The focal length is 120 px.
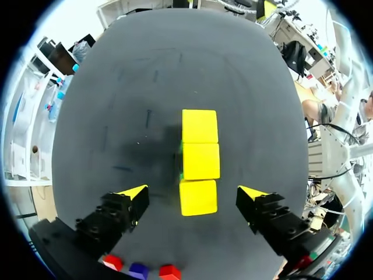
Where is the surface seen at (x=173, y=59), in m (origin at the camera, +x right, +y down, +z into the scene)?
(-0.040, -0.178, 0.219)

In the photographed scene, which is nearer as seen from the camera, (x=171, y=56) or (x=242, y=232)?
(x=242, y=232)

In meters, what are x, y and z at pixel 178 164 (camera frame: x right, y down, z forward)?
(-0.021, 0.033, 0.186)

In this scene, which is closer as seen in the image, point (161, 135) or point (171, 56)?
point (161, 135)

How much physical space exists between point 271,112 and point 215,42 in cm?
23.0

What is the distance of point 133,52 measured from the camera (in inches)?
8.61

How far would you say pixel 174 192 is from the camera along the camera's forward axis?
0.178 metres

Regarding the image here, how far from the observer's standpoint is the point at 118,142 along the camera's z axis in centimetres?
18.3

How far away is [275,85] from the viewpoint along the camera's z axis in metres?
0.234

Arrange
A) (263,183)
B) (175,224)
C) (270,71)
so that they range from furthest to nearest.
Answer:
(270,71) → (263,183) → (175,224)

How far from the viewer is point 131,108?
0.639ft

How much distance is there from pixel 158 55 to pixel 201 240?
385mm

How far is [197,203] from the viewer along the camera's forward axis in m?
0.094

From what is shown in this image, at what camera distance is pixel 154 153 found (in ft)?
0.609

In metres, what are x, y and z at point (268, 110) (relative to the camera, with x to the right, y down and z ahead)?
(0.163, -0.069, 0.217)

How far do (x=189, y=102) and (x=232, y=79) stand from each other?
10.8 centimetres

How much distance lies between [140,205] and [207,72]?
9.78 inches

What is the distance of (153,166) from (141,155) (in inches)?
1.00

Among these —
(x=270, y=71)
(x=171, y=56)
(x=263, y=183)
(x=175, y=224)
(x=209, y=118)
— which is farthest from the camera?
(x=270, y=71)

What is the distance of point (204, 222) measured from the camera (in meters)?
0.172

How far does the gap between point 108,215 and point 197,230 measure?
0.168 metres

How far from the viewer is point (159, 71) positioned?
0.212 metres

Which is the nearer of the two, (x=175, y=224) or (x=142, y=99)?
(x=175, y=224)
